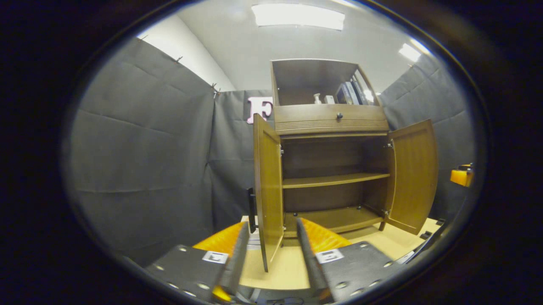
Q: What's the z-distance of the spot at pixel column 325, row 191 from the camera?
(1) 2.01 m
(2) 0.93 m
A: 2
Q: Which is closer to the camera if you compare the spot at pixel column 227, row 211 and the spot at pixel column 220, row 72?
(1) the spot at pixel column 220, row 72
(2) the spot at pixel column 227, row 211
A: 2
Q: what is distance between the spot at pixel column 227, row 211 and the spot at pixel column 316, row 207
(1) 1.35 m
(2) 0.81 m
A: 2
Q: Looking at this photo, what's the depth of the spot at pixel column 171, row 162?
(1) 0.73 m
(2) 0.17 m
(3) 1.49 m
(4) 0.35 m
A: 1
Q: For the log: distance between the spot at pixel column 309, row 197 and the spot at pixel column 325, row 191?
(1) 0.26 m
(2) 0.13 m
(3) 0.03 m
(4) 0.06 m
A: 2
Q: I want to know how far the spot at pixel column 309, row 197 is from the camera.
(1) 1.98 m
(2) 0.94 m
(3) 4.15 m
A: 2
Q: Can you tell if the spot at pixel column 174, row 169 is more than 2 m away from the camera?
(1) No
(2) Yes
A: 1
Q: From where this photo was taken, how far away is the spot at pixel column 316, row 207?
(1) 0.93 m
(2) 0.45 m
A: 1
